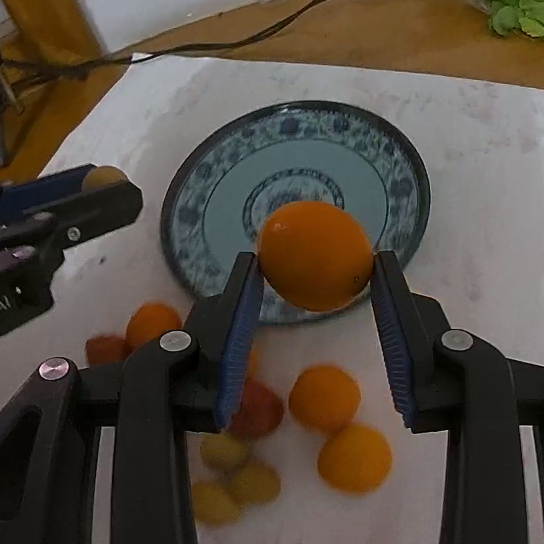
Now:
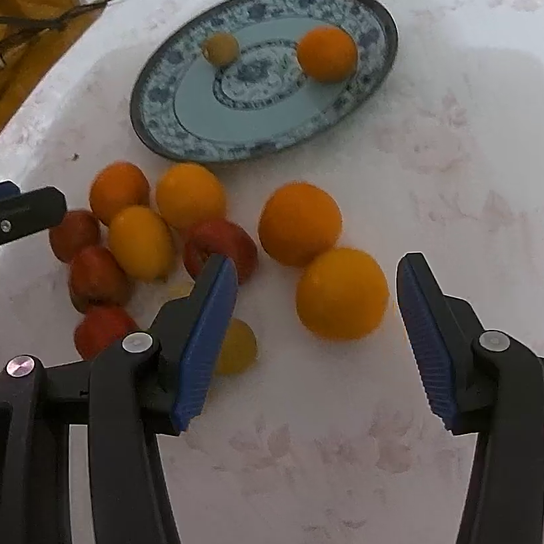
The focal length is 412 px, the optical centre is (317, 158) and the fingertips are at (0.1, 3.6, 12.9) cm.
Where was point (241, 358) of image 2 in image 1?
[266, 489]
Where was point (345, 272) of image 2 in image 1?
[360, 445]
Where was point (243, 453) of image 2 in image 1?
out of view
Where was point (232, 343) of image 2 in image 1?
[258, 478]
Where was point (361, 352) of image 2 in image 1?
[364, 493]
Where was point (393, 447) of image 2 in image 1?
out of view
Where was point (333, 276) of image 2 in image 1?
[350, 447]
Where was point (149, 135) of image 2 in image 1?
[179, 267]
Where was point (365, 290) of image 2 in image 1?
[373, 458]
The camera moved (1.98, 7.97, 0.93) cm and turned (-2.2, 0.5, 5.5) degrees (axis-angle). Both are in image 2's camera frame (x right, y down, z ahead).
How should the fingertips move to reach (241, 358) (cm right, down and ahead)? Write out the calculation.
Same point in image 1: (266, 489)
Lens distortion: too large to triangulate
Estimated depth ~ 14.1 cm
Right of the camera ~ -2.9 cm
Down from the camera ~ 7.6 cm
From the fingertips = (right, down, depth) - fingertips = (-2.9, 7.6, 14.1) - (0.1, 3.6, 12.9) = (-3.0, 4.0, 1.2) cm
Between the fingers? no
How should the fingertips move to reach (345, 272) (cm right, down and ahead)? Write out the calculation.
Same point in image 1: (360, 445)
Lens distortion: too large to triangulate
Estimated depth ~ 14.1 cm
Right of the camera = (x - centre x) * depth / focal length = (345 - 317) * 14.1 / 412 = 1.0 cm
Down from the camera = (y - centre y) * depth / focal length = (272 - 158) * 14.1 / 412 = 3.9 cm
From the fingertips = (right, down, depth) - fingertips = (1.0, 3.9, 14.1) - (0.1, 3.6, 12.9) = (0.9, 0.3, 1.2) cm
Between the fingers? maybe
